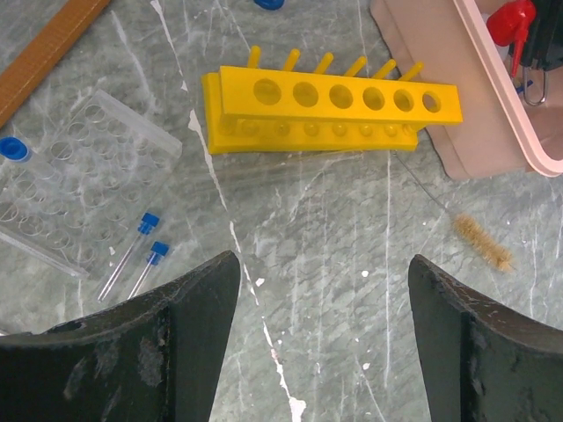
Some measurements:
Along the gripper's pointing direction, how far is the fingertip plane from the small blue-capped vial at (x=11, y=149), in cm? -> About 10 cm
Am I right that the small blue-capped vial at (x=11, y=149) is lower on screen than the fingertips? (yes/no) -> No
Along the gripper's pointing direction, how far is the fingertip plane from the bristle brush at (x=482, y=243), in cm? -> About 19 cm
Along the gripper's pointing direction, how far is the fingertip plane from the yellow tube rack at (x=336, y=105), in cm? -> About 21 cm
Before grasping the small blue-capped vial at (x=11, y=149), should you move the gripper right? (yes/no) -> No
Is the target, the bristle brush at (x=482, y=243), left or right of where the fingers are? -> Right
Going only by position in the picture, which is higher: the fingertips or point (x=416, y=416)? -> The fingertips
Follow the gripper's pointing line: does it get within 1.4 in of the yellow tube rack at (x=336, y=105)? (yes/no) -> No
